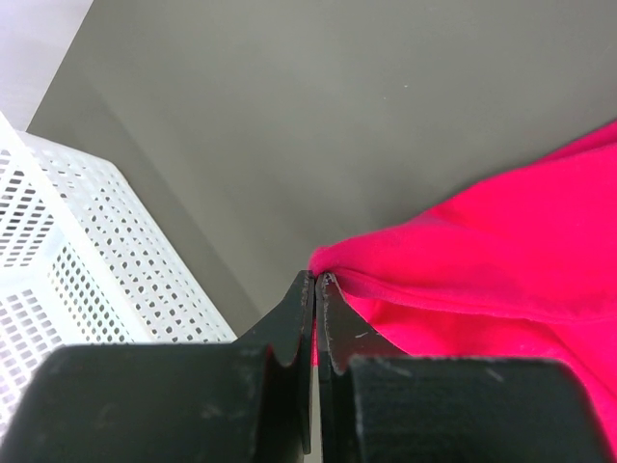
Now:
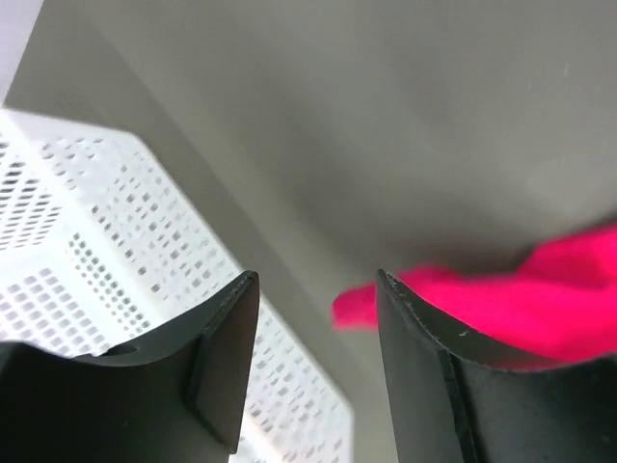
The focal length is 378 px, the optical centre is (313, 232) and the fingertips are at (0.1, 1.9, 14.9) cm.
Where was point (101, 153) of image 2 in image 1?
[86, 174]
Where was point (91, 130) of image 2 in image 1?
[78, 155]
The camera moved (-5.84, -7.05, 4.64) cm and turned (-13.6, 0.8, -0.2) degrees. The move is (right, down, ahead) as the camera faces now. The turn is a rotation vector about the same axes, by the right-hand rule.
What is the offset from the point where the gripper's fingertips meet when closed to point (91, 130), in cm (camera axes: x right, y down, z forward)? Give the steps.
In image 1: (78, 155)
Lens distortion: small
With the camera's turn undone = (78, 155) rotated by (13.6, -0.8, 0.2) degrees = (51, 53)
Shift in y = 53 - 130 = -77 px
Pixels from centre = 53 - 232 = -179 px
Depth = (focal length × move down - pixels from centre × move ahead) / shift = (378 × (-7.05) - (-179) × 4.64) / (-77) = (-2664.9 - (-830.56)) / (-77) = -1834.34 / (-77) = 23.8 cm
Right of the camera ≈ -14.2 cm
Down from the camera ≈ -6.5 cm
Offset = (right, down, depth) - fingertips = (-14.2, -6.5, 23.8) - (0.1, 1.9, 14.9) = (-14.3, -8.4, 8.9) cm
Between the fingers? no
